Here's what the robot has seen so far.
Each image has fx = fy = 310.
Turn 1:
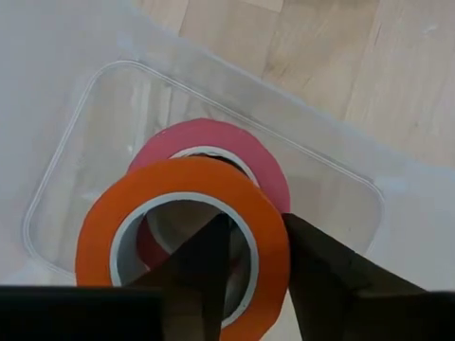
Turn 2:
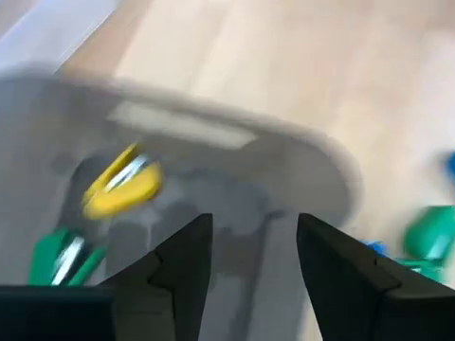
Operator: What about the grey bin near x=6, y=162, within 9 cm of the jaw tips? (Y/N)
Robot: N
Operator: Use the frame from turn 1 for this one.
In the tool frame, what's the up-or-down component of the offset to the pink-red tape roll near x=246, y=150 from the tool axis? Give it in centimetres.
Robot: up 2.6
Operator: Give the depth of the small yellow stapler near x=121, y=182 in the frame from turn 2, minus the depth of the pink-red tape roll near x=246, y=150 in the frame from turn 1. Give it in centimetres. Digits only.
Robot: 6.4
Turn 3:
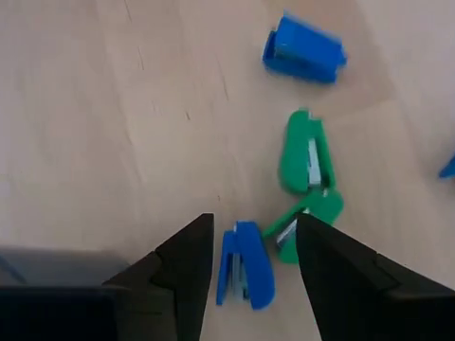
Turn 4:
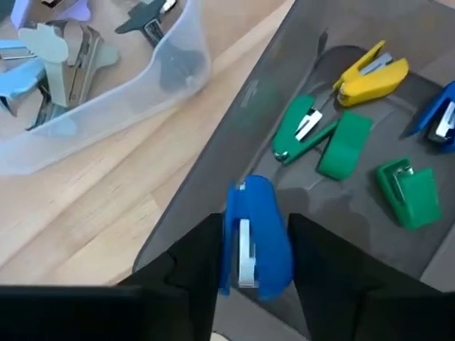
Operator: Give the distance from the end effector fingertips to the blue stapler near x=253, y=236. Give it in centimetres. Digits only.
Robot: 1.6
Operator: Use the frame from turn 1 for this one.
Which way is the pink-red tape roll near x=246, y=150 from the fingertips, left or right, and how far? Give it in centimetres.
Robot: left 0.3
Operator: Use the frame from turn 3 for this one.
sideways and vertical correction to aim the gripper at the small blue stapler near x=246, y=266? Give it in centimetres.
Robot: left 0.1 / down 3.1
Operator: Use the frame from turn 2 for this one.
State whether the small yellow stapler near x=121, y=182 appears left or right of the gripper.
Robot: left
